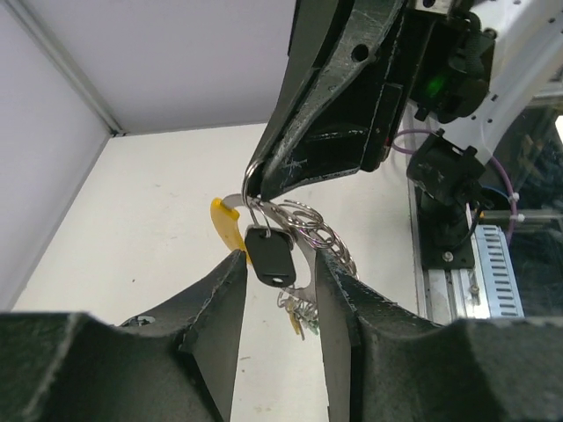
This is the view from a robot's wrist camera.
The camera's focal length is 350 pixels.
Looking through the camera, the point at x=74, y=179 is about 0.797 m away.
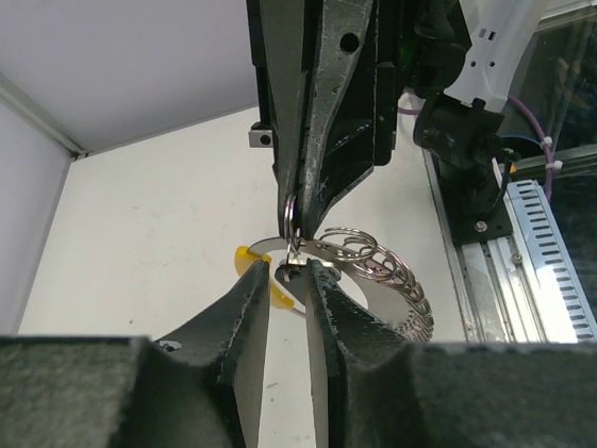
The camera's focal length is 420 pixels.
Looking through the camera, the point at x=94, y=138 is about 0.906 m away.
